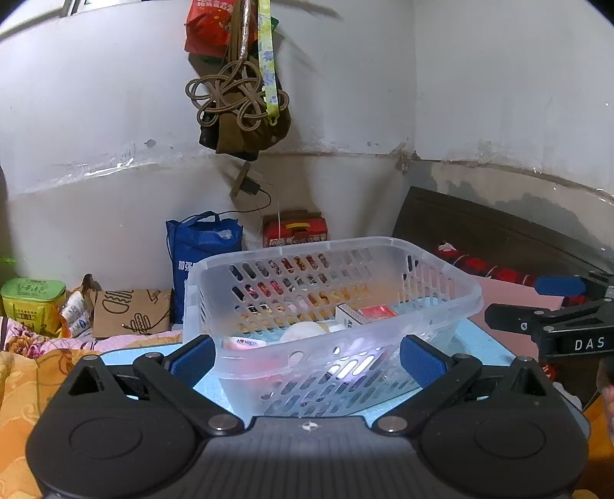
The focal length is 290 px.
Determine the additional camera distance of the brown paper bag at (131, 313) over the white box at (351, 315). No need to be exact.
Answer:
51 cm
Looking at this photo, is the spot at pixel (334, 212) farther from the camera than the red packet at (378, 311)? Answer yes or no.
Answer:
yes
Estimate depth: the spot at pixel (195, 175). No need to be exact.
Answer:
92 cm
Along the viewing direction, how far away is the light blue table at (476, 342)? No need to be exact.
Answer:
37 cm
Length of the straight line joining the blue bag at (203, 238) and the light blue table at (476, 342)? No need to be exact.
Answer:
82 cm
